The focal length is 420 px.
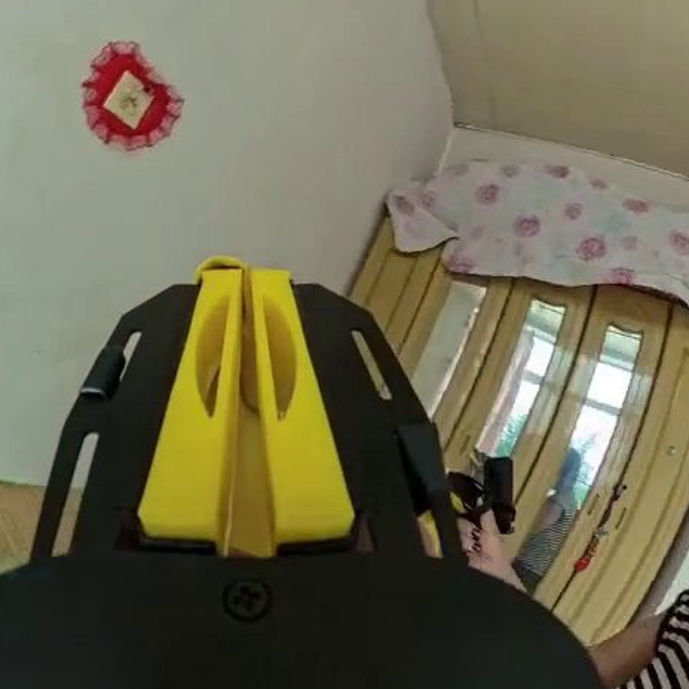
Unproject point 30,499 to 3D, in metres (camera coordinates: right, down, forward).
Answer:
(-1.088, 0.613, 1.186)

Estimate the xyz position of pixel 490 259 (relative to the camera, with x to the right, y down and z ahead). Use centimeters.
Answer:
(104.1, -56.2, 285.5)

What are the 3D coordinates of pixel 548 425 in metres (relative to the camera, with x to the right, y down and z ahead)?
(1.378, 0.559, 2.691)

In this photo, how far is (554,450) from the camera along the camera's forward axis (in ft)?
8.687

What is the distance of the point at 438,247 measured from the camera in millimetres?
2983

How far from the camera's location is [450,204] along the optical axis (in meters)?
2.978

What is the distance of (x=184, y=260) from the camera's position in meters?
1.500

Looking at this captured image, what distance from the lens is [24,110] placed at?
28.80 inches

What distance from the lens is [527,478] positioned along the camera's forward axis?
8.693 ft

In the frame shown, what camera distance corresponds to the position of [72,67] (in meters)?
0.775

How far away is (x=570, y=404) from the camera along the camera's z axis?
2676 mm

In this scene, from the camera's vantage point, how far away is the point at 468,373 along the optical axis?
113.59 inches
